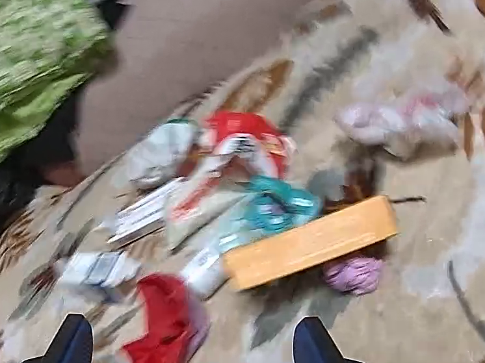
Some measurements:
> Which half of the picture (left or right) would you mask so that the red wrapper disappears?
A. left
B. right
A
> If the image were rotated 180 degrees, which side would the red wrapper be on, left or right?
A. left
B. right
B
